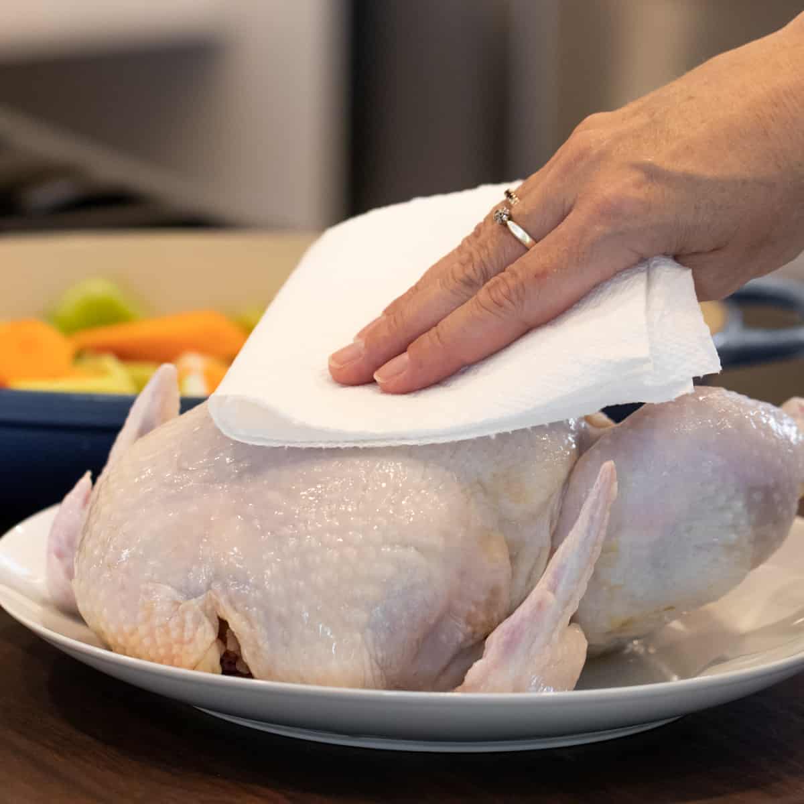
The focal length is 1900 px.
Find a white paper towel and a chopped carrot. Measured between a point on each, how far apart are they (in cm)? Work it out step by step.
White paper towel: at (479, 398), depth: about 60.5 cm
Chopped carrot: at (165, 338), depth: about 106.3 cm
Gap in the image plane: about 16.1 cm
Depth gap = 106.3 - 60.5 = 45.8 cm
Total distance = sqrt(gap in the image plane^2 + depth gap^2) = sqrt(16.1^2 + 45.8^2) = 48.5 cm
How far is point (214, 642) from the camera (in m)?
0.606
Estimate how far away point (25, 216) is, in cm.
146.6
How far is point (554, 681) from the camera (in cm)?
58.8
